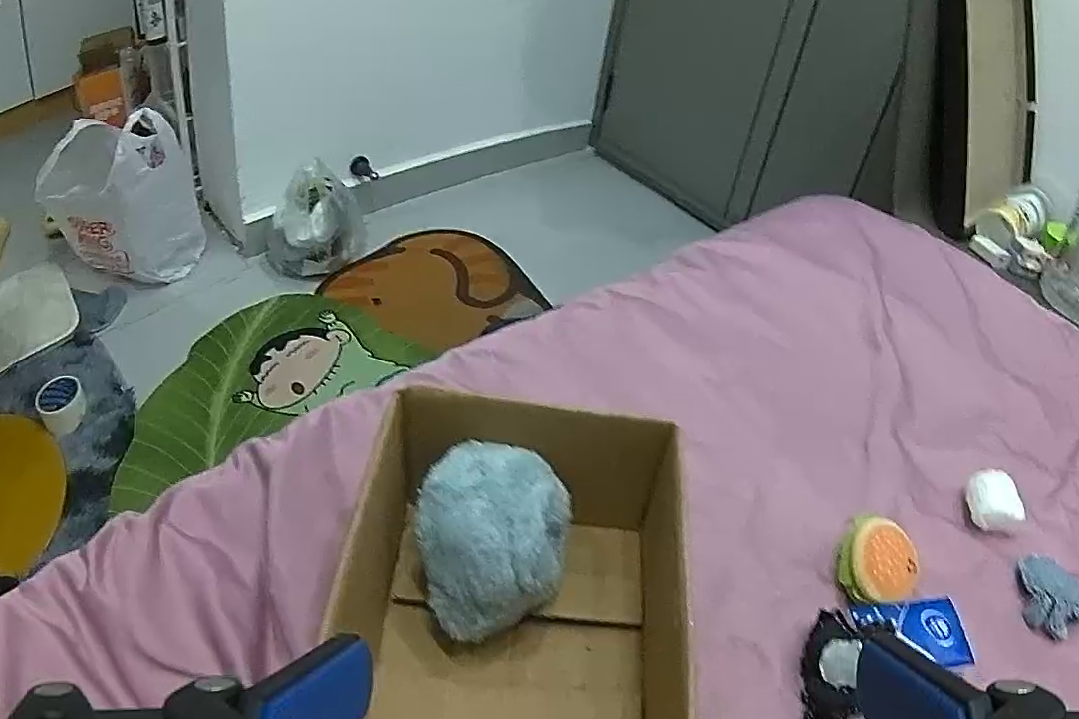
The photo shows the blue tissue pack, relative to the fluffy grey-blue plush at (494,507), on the right.
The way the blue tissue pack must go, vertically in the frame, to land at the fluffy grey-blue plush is up.
